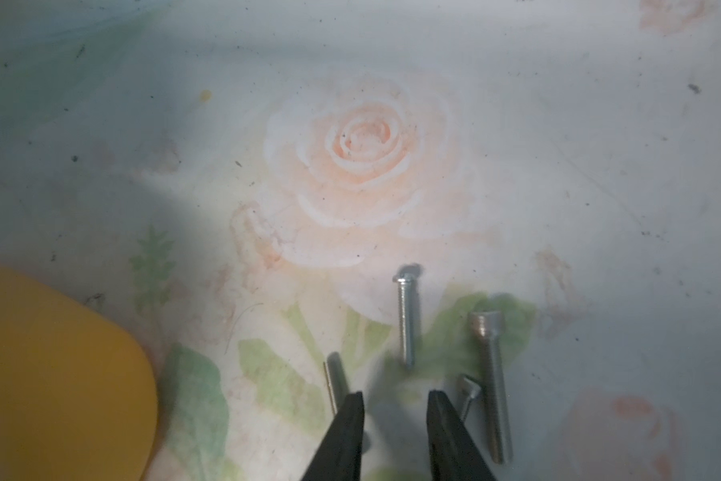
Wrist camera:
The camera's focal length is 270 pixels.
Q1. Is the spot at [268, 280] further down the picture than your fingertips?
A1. No.

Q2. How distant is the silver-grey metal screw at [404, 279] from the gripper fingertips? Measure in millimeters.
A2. About 42 mm from the silver-grey metal screw at [404, 279].

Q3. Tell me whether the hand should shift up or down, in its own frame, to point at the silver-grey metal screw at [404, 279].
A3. For pointing at the silver-grey metal screw at [404, 279], the required vertical shift in the end effector's frame is up.

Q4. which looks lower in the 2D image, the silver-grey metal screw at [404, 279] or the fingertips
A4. In the 2D image, the fingertips appear lower than the silver-grey metal screw at [404, 279].

